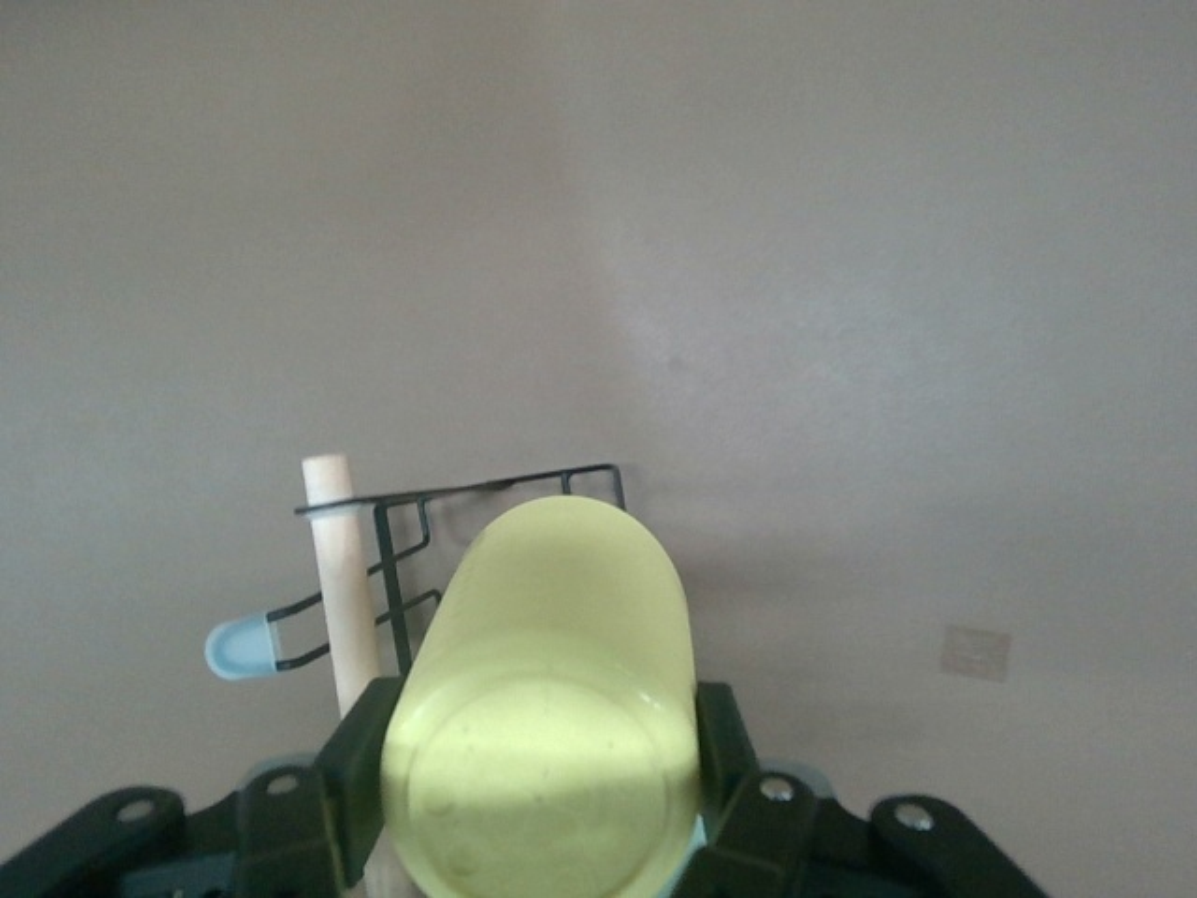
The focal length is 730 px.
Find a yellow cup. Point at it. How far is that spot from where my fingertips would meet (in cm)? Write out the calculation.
Where the fingertips would meet: at (555, 715), depth ≈ 16.4 cm
Yellow cup: at (543, 749), depth ≈ 12.7 cm
Forward = object depth - fingertip depth = 12.7 - 16.4 = -3.7 cm
Right of the fingertips ≈ 0.0 cm
Down from the fingertips ≈ -0.8 cm
Total distance = √(forward² + right² + down²) = √((-3.7)² + 0.0² + (-0.8)²) = 3.8 cm
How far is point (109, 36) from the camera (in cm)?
42.1
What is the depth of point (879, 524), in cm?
35.3
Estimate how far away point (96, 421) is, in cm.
42.1
